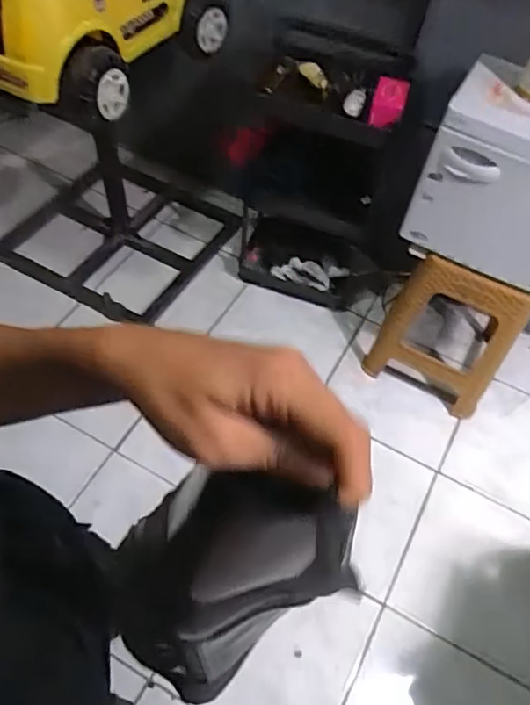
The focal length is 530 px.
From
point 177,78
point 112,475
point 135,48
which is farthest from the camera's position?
point 177,78

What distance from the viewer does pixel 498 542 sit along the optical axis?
1.351 meters

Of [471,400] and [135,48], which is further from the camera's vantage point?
[471,400]

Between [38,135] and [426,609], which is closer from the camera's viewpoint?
[426,609]

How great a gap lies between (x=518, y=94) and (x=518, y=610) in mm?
1164

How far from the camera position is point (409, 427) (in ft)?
4.973

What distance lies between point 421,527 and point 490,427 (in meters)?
0.409

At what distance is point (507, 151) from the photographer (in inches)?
40.48

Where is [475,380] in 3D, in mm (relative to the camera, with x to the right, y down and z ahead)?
(592, 82, 1468)

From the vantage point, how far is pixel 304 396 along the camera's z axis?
216 mm

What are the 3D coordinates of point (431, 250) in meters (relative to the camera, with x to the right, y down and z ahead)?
(0.396, -0.238, 1.255)

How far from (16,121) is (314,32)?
4.061 ft

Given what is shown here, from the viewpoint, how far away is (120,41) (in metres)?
1.154

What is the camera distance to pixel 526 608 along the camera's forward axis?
1232mm

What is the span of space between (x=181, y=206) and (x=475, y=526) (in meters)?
1.435

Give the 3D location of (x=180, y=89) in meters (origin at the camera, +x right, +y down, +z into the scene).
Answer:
(-0.244, -0.761, 1.589)

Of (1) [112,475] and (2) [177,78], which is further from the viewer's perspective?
(2) [177,78]

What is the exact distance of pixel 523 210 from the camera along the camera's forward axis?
3.598 feet

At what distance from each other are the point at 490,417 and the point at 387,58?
1012 mm

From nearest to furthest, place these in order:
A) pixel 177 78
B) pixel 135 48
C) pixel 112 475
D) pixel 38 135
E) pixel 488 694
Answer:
pixel 488 694 < pixel 135 48 < pixel 112 475 < pixel 177 78 < pixel 38 135

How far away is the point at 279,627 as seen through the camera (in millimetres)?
1193

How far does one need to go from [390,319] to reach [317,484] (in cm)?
141.1

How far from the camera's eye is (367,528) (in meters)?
1.280
